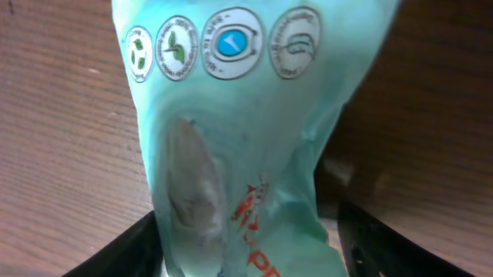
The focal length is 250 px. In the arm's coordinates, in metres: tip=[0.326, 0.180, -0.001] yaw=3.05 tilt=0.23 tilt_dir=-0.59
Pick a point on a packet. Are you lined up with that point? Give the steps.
Packet: at (247, 68)
Where the gripper would land: (243, 229)
Error right in the picture ≈ 0.004 m
Error up in the picture ≈ 0.060 m
Picture right, in the arm's axes = (cos(yaw), sin(yaw)) = (cos(3.05), sin(3.05)) = (-0.996, 0.091)
Picture up, in the arm's axes = (-sin(yaw), cos(yaw)) = (-0.091, -0.996)
Move = error right · picture right + error up · picture up = 0.004 · (-0.996, 0.091) + 0.060 · (-0.091, -0.996) = (-0.009, -0.059) m
New position = tip + move = (0.326, 0.180) + (-0.009, -0.059) = (0.317, 0.121) m
Distance to move = √((-0.009)² + (-0.059)²) = 0.060 m
Lined up (within 0.02 m)? 0.060 ≥ 0.02, so no
